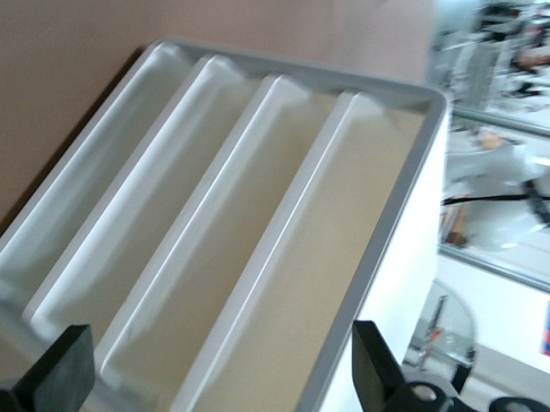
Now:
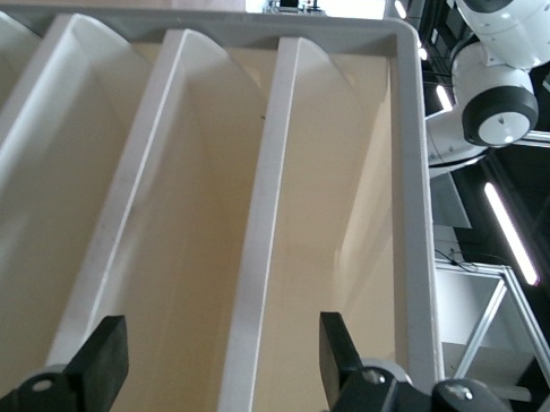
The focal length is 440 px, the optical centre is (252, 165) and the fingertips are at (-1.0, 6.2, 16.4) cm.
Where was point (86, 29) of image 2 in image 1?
[218, 67]
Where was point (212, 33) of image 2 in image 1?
[301, 78]
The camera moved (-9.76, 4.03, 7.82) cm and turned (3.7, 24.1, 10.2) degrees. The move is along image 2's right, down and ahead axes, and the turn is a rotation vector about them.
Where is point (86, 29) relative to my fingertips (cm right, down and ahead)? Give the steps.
Match in image 1: (218, 67)
Lens distortion: small
Without the rotation = (218, 67) rotated by (-3.7, -24.1, -10.2) degrees = (-2, 112)
Parallax in x = -2 - 86 = -88 px
Pixels from centre = -2 - 252 = -254 px
Depth = (focal length * move right - pixels from centre * move ahead) / parallax = (440 * (-9.76) - (-254) * 7.82) / (-88) = (-4294.4 - (-1986.28)) / (-88) = -2308.12 / (-88) = 26.2 cm
Right of the camera = (x - centre x) * depth / focal length = (86 - 252) * 26.2 / 440 = -9.9 cm
Down from the camera = (y - centre y) * depth / focal length = (29 - 165) * 26.2 / 440 = -8.1 cm
Offset = (right, down, depth) - fingertips = (-9.9, -8.1, 26.2) - (-1.0, 6.2, 16.4) = (-8.9, -14.3, 9.8) cm
Between the fingers? no
